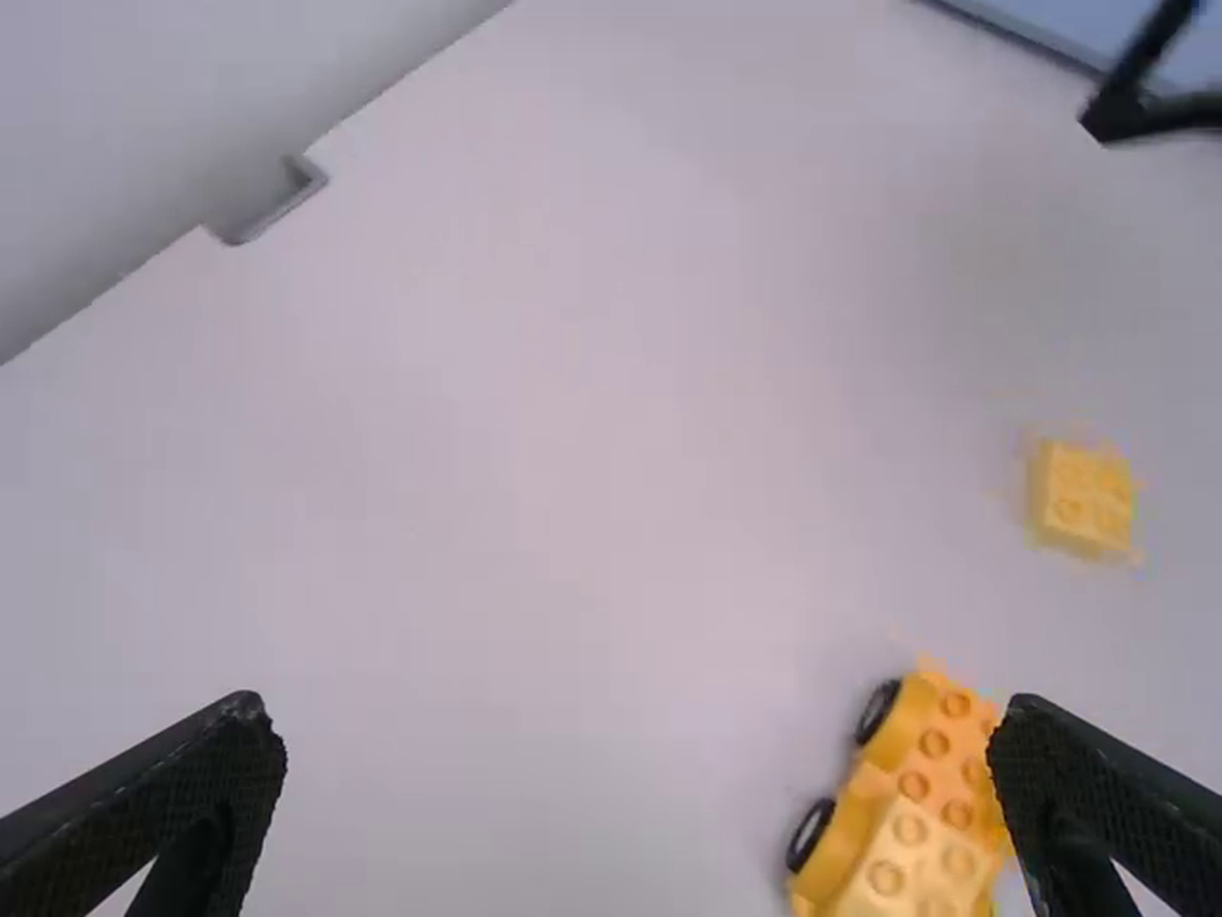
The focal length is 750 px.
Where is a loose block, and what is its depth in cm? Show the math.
Location: (1087, 497)
Edges: (1080, 446), (1080, 556)
Span in the image = 556 - 446 = 110 px
Real span ≈ 4.5 cm
Depth = focal length × real span / span in the image = 750 × 4.5 / 110 = 30.7 cm
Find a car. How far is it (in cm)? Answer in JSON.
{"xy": [917, 784], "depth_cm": 24.7}
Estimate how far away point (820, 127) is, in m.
0.406
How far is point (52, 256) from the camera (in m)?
0.370
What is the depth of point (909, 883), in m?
0.219
